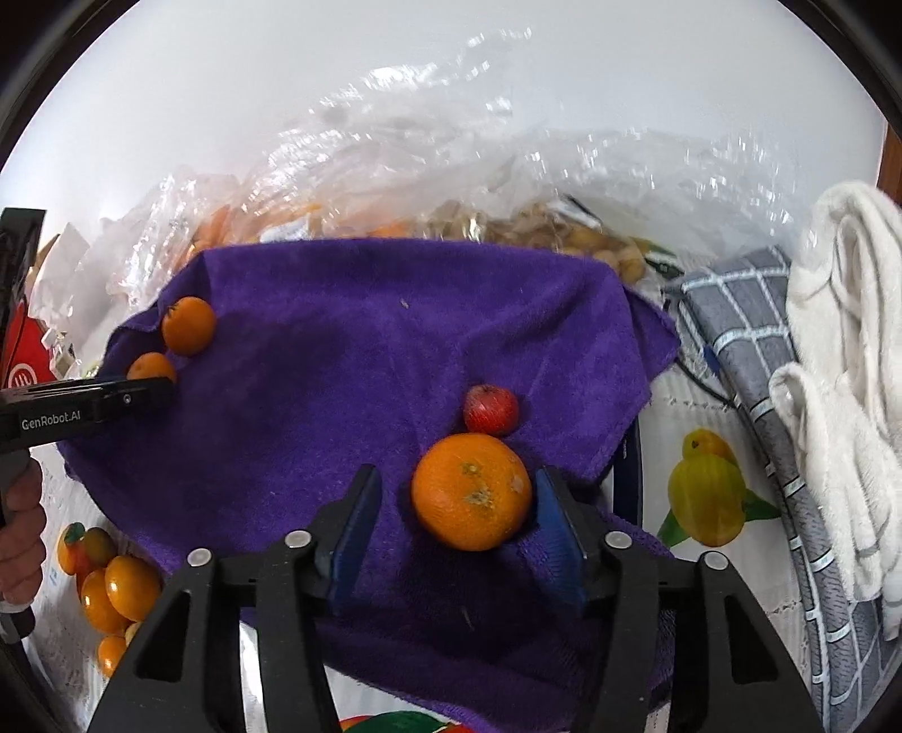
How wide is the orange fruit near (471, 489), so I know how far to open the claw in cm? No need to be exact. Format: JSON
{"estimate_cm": 4}
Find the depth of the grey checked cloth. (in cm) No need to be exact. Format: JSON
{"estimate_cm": 15}
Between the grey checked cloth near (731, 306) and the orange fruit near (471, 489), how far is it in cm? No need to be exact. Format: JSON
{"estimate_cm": 18}
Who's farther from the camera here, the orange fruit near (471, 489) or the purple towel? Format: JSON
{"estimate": "purple towel"}
